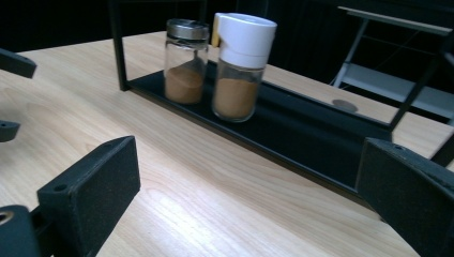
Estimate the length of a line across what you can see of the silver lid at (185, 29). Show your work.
Real span ≈ 5.1 cm
Endpoints: (167, 29), (208, 29)
Span in the image = 208 - 167 = 41 px
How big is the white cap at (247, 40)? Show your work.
Real span ≈ 6.6 cm
Endpoints: (213, 34), (270, 45)
Span in the image = √((270 - 213)² + (45 - 34)²) = 58 px
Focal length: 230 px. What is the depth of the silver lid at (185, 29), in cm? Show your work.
Depth = focal length · real span / span in the image = 230 · 5.1 / 41 = 28.6 cm
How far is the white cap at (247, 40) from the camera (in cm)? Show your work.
Depth = focal length · real span / span in the image = 230 · 6.6 / 58 = 26.2 cm
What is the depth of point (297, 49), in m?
2.087
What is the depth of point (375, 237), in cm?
21.4
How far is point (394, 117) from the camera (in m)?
0.363
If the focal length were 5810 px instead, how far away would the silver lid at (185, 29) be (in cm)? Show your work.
Depth = focal length · real span / span in the image = 5810 · 5.1 / 41 = 722.7 cm
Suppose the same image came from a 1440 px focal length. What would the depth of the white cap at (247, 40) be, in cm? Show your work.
Depth = focal length · real span / span in the image = 1440 · 6.6 / 58 = 163.9 cm
